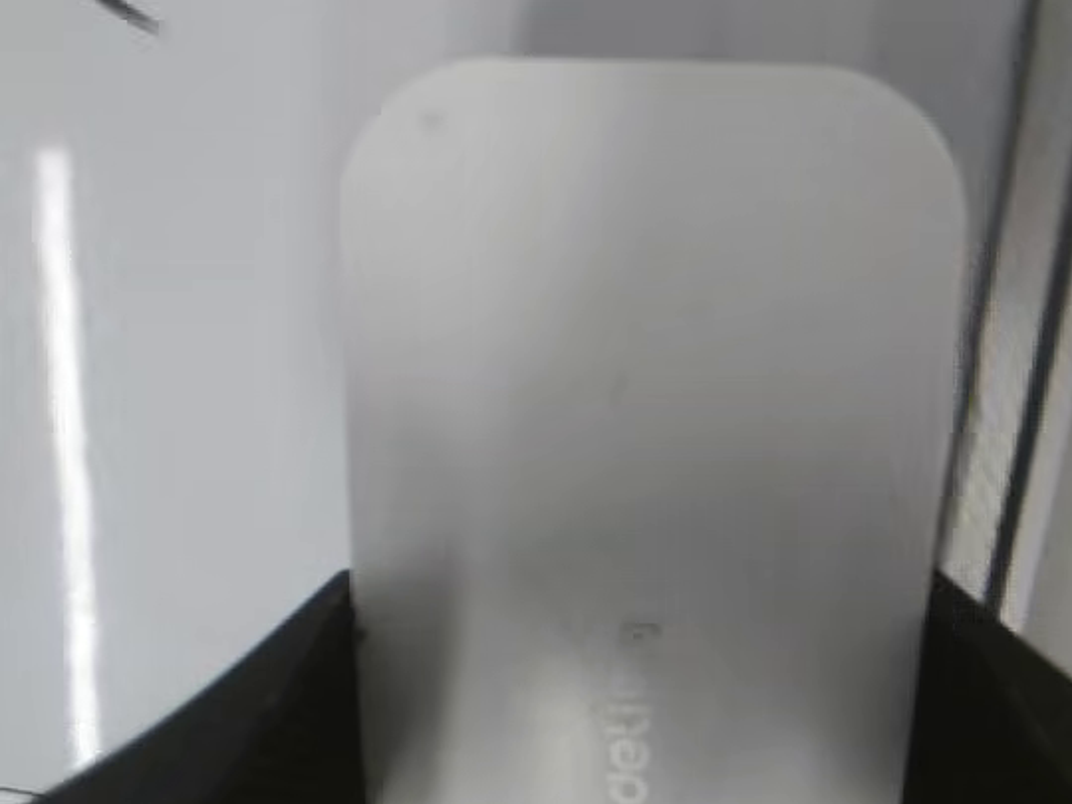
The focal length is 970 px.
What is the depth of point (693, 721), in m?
0.101
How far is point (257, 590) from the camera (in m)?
0.195
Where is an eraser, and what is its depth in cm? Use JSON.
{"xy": [646, 386], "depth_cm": 9.4}
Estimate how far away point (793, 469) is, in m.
0.096
